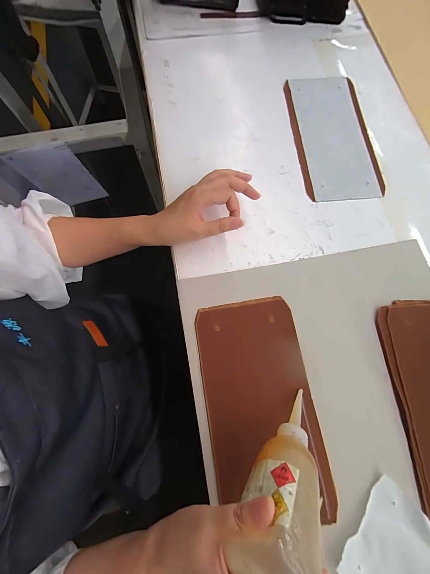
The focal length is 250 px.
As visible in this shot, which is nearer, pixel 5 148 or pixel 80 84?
pixel 5 148

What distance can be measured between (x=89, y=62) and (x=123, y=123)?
82.4 centimetres

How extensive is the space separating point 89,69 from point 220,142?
1.113 m

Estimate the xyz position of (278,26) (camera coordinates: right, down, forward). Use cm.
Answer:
(12.5, -51.6, 47.3)

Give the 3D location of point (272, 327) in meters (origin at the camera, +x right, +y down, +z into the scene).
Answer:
(0.077, 0.054, 0.333)

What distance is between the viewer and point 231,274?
35.0 cm

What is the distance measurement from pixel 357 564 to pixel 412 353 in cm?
24.5

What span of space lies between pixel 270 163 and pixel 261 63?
0.749ft

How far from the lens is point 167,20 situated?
0.452m

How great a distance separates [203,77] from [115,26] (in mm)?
238

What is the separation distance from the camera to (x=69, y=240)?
0.340 meters

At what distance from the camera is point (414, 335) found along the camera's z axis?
1.125 ft

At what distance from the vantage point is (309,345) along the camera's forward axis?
0.332 metres

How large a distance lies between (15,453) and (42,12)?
108.5 cm

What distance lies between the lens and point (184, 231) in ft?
1.034

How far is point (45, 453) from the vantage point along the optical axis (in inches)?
8.39

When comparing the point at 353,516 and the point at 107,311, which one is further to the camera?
the point at 107,311

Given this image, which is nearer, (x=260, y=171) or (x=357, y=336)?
(x=357, y=336)

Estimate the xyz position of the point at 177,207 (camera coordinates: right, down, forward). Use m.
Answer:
(-0.049, -0.102, 0.311)

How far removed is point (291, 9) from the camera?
1.498 ft

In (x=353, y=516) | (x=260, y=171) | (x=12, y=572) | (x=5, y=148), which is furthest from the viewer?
(x=5, y=148)

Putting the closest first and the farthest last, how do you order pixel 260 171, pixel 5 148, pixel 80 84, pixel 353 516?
pixel 353 516 → pixel 260 171 → pixel 5 148 → pixel 80 84

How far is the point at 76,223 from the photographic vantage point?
345 mm
